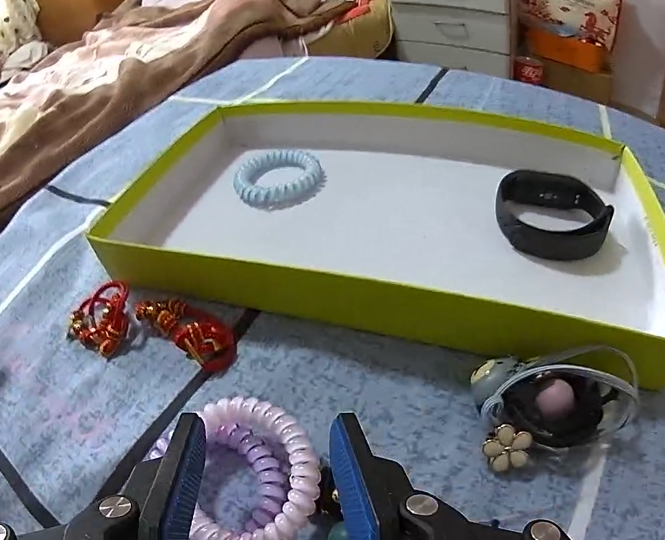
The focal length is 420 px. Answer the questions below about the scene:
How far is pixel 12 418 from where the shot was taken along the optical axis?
0.148m

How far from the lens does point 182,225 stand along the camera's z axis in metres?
0.231

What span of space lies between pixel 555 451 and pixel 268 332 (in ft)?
0.401

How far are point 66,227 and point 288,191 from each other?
0.519ft

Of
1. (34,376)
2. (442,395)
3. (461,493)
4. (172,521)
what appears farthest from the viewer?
(34,376)

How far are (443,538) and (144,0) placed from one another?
7.688ft

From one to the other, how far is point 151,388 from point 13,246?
0.638 feet

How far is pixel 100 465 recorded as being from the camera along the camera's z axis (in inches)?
5.15

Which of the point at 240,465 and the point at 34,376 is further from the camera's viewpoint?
the point at 34,376

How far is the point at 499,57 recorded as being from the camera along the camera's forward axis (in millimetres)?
1130

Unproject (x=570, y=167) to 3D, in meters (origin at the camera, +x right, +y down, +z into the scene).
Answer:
(0.149, -0.066, 0.226)

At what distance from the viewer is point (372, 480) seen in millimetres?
85

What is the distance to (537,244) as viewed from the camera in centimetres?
18.1

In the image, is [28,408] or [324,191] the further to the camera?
[324,191]

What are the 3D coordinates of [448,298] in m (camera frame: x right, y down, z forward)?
(0.039, 0.009, 0.136)

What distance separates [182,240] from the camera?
8.74 inches

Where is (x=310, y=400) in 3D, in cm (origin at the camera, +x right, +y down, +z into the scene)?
(-0.7, 4.7, 14.8)

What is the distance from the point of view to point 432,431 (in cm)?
13.6

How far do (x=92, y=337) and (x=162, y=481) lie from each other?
0.414 ft

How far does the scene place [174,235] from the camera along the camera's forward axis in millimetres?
226

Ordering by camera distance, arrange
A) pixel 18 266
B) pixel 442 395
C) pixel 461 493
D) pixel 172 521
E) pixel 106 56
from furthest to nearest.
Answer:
1. pixel 106 56
2. pixel 18 266
3. pixel 442 395
4. pixel 461 493
5. pixel 172 521

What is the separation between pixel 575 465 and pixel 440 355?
0.222 ft

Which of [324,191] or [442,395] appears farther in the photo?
[324,191]
